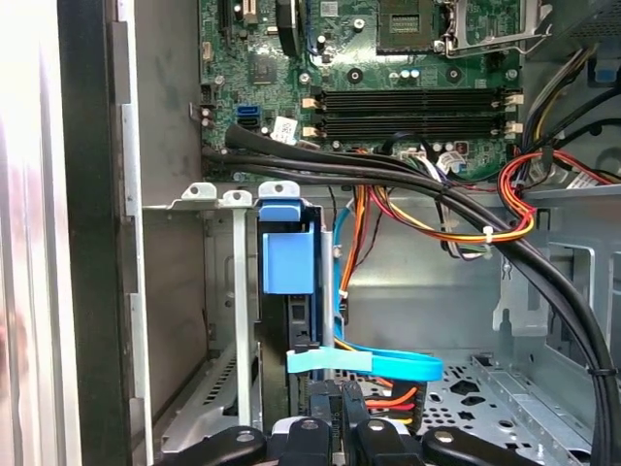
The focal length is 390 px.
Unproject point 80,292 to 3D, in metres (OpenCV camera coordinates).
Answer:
(-0.092, 0.022, 0.151)

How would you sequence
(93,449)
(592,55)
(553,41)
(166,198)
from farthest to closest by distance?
(592,55) > (553,41) > (166,198) > (93,449)

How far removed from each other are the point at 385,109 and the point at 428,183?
84mm

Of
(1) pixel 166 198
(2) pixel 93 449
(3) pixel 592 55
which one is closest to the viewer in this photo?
(2) pixel 93 449

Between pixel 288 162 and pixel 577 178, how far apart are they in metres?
0.193

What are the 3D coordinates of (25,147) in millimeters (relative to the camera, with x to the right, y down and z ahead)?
(-245, -77, 326)

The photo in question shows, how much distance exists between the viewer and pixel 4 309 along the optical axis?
1.111ft

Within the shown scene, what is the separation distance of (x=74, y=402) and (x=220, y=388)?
9.7cm

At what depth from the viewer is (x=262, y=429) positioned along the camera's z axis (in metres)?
0.177

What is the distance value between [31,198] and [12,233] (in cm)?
3.6

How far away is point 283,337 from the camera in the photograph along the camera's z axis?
0.171 m

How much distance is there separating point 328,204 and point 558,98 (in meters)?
0.196

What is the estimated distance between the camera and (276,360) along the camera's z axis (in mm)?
171

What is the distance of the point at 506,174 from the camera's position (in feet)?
0.872

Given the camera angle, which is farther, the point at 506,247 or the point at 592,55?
the point at 592,55

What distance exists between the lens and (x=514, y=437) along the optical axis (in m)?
0.213

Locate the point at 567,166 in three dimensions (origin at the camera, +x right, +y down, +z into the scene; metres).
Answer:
(0.184, -0.051, 0.273)

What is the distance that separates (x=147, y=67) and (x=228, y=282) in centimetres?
17.2

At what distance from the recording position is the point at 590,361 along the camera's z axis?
18.6cm

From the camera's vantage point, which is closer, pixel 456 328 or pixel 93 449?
pixel 93 449

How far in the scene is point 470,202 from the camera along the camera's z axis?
0.231 meters

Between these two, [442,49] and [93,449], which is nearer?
[93,449]

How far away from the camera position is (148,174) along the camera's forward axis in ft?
0.709
